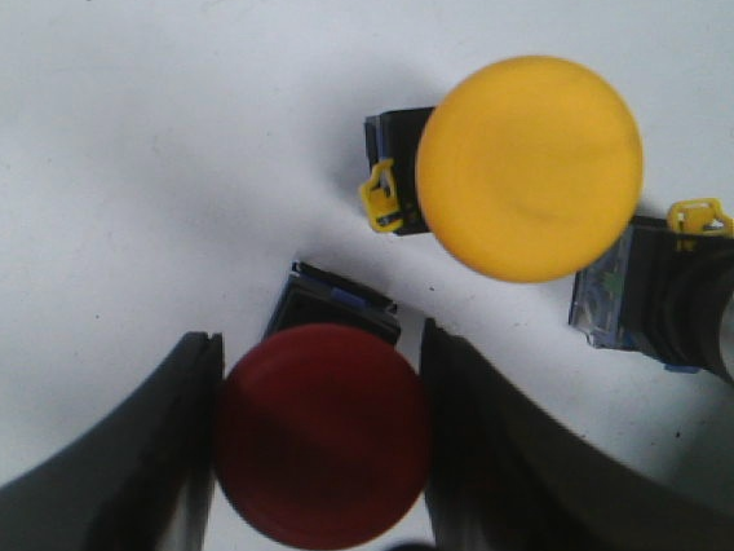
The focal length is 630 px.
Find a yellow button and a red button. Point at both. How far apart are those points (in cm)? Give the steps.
Yellow button: pixel (529, 170), depth ≈ 10.5 cm
Red button: pixel (322, 437), depth ≈ 10.6 cm
Difference across the image ≈ 5.6 cm
Depth difference = 10.6 − 10.5 = 0.1 cm
Distance = √(difference across the image² + depth difference²) = √(5.6² + 0.1²) = 5.6 cm
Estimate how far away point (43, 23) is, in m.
0.168
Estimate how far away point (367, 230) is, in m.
0.181
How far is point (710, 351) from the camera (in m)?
0.133
